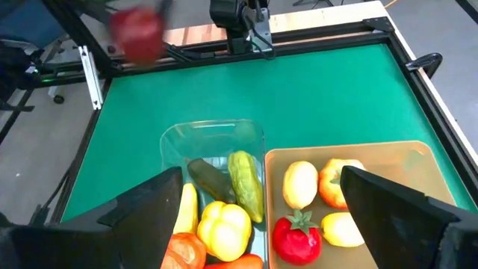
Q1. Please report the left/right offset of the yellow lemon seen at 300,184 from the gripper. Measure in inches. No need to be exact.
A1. Approximately 3 in right.

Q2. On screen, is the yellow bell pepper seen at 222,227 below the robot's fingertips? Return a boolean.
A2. True.

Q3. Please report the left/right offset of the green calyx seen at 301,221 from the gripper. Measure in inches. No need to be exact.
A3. Approximately 3 in right.

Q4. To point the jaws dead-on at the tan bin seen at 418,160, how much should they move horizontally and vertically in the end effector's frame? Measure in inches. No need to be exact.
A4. It's 11 in right and 5 in down in the gripper's frame.

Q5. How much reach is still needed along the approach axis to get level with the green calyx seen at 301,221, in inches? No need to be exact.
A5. Around 7 in to go.

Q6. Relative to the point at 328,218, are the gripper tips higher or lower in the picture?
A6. The gripper tips are higher in the picture.

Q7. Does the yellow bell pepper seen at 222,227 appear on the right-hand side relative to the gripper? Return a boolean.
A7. false

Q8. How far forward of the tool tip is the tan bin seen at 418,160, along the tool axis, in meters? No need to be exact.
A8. Close to 0.25 m.

